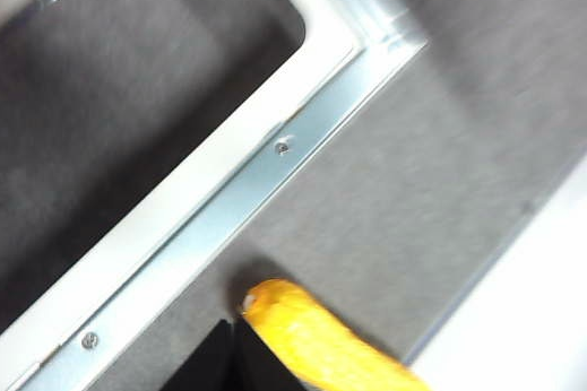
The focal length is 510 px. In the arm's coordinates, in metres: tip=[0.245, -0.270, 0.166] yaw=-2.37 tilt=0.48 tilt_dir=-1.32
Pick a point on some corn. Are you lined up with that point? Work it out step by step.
Corn: at (343, 355)
Going straight down, the gripper lands at: (177, 289)
Offset right in the image ≈ 0.088 m
Offset up in the image ≈ -0.038 m
Image right, in the arm's axes = (cos(yaw), sin(yaw)) = (cos(-2.37), sin(-2.37)) = (-0.717, -0.697)
Image up, in the arm's axes = (-sin(yaw), cos(yaw)) = (0.697, -0.717)
Move = offset right · image right + offset up · image up = 0.088 · (-0.717, -0.697) + (-0.038) · (0.697, -0.717) = (-0.090, -0.034) m
Goal = tip + move = (0.245, -0.270) + (-0.090, -0.034) = (0.155, -0.304) m
Length of the move = √((-0.090)² + (-0.034)²) = 0.096 m
Lined up (within 0.02 m)? 0.096 ≥ 0.02, so no
